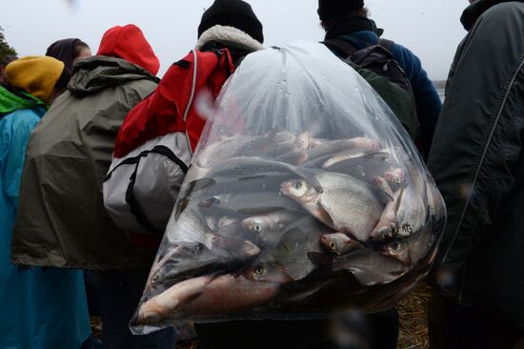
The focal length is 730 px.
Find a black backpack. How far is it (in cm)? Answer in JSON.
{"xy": [382, 77], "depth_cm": 229.4}
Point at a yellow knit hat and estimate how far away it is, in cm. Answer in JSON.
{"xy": [35, 75], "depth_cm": 310.0}
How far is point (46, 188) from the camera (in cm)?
254.1
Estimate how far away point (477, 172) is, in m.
1.995
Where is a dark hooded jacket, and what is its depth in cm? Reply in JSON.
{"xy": [82, 168], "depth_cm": 253.2}
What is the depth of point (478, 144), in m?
1.992
